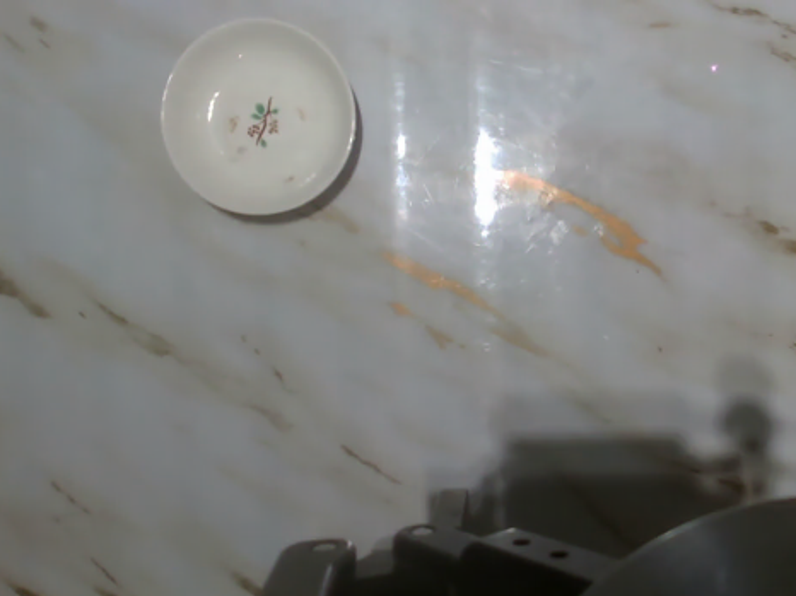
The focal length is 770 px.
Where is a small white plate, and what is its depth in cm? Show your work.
Pixel: (257, 105)
Endpoints: (168, 146), (350, 86)
Span in pixels = sqrt((350 - 168)^2 + (146 - 86)^2) = 192 px
Actual span: about 10.1 cm
Distance = focal length * actual span / span in pixels = 770 * 10.1 / 192 = 40.5 cm
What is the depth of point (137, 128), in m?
0.425
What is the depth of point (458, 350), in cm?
42.8
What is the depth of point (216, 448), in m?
0.429
